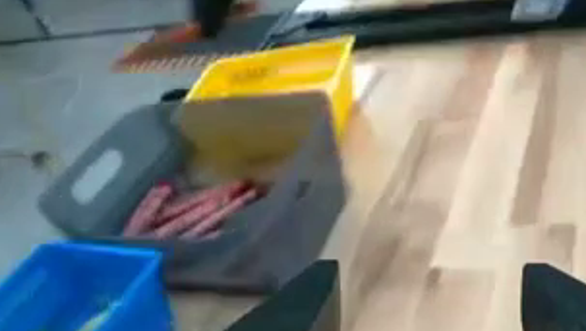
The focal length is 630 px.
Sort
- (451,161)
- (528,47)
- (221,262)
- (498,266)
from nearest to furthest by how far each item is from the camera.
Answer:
(498,266) → (221,262) → (451,161) → (528,47)

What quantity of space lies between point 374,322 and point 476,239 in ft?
0.29

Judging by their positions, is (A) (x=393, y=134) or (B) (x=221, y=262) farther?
(A) (x=393, y=134)

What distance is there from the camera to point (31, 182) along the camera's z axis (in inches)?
104.42

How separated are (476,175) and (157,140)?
10.83 inches

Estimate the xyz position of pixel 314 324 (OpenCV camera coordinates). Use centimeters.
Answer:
(0.3, 2.0, 7.9)

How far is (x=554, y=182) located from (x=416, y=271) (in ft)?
0.39

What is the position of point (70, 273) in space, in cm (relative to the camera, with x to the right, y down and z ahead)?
(-15.5, 7.7, 46.6)

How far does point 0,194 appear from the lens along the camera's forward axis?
2.66 meters

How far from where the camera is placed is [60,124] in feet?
10.02

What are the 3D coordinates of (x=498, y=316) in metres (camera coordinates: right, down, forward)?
(0.119, 0.087, 0.348)

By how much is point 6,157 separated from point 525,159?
2.85 m

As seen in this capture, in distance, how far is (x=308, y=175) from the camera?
16.67 inches

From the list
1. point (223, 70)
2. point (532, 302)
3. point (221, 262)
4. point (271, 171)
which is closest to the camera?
point (532, 302)

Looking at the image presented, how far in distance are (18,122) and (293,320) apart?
3.43 m

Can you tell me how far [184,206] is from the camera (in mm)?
533

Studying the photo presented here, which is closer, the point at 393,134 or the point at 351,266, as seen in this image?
the point at 351,266

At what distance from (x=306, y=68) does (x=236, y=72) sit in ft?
0.25

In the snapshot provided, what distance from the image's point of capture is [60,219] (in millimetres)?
467

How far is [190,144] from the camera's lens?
0.58 metres

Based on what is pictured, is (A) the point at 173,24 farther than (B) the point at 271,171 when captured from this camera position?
Yes

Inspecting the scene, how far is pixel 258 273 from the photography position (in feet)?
1.36

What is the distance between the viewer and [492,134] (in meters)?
0.49
